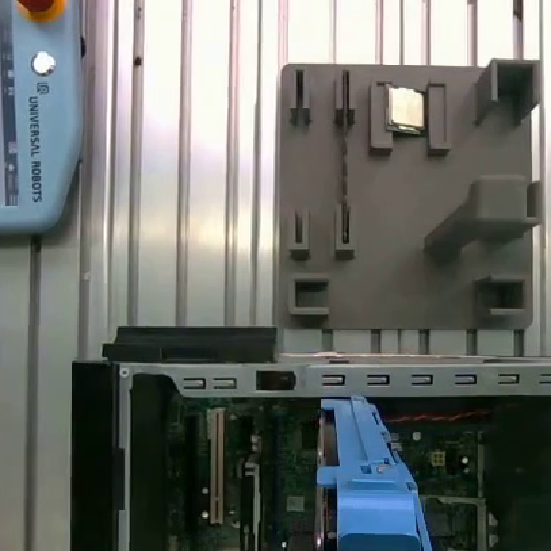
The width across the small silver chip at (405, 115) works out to 1.2 inches.
